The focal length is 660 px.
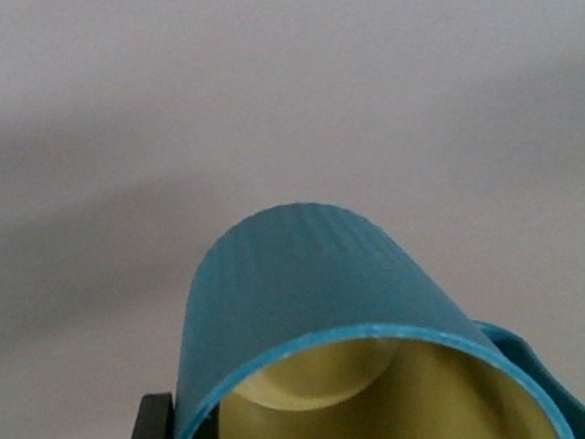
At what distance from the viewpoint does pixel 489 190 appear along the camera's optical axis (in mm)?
514

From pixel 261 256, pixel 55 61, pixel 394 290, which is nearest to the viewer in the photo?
pixel 394 290

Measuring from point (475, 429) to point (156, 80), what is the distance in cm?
35.0

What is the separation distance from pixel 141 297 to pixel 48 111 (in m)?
0.163

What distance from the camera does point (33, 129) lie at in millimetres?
456

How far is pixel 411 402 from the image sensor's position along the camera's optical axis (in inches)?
8.12

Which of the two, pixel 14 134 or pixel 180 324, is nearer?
pixel 14 134

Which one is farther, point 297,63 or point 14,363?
point 14,363

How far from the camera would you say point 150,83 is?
1.500 feet

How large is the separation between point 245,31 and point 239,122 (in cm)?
6.6

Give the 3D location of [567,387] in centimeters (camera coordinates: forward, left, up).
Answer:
(59.0, -23.2, -14.2)

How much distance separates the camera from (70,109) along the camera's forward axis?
0.455 meters

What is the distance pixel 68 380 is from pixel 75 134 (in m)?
0.211

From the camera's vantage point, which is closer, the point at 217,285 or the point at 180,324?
the point at 217,285

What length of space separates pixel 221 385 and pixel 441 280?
435mm

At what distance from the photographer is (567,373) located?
0.583 metres

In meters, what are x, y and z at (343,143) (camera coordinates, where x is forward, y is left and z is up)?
(0.489, -0.037, 0.057)

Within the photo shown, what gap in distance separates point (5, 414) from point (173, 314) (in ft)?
0.569

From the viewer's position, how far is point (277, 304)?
0.136 m

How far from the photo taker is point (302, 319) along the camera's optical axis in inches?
5.01

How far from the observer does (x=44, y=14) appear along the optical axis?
429 mm

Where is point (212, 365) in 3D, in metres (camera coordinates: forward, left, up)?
(0.132, 0.016, -0.029)

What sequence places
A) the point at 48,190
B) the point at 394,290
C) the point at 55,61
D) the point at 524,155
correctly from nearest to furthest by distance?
the point at 394,290
the point at 55,61
the point at 48,190
the point at 524,155
